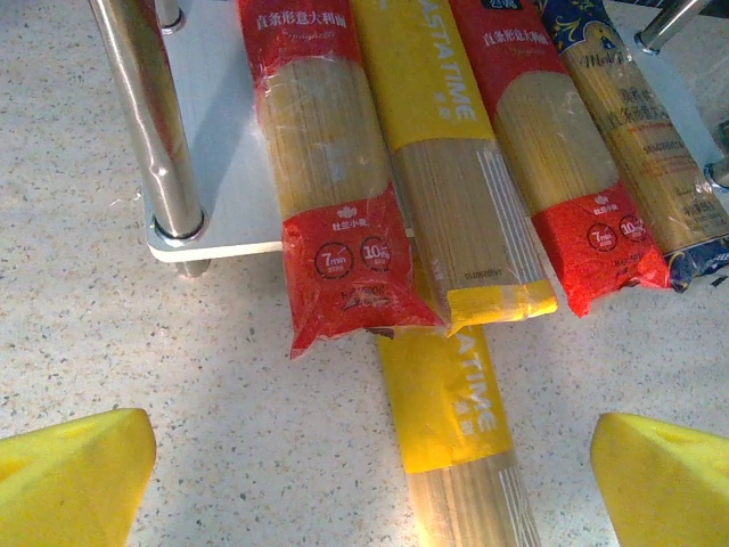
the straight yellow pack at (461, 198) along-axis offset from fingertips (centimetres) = 21.1
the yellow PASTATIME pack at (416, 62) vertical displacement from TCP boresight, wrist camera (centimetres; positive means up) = +6.4
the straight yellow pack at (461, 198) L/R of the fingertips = right
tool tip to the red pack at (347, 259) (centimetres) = 15.0
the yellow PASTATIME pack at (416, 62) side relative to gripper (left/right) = right
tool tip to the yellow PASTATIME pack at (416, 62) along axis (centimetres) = 28.5
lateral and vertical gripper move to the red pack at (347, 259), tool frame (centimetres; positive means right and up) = -1.3, -2.8
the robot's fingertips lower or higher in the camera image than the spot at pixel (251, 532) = higher
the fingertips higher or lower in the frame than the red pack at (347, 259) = lower
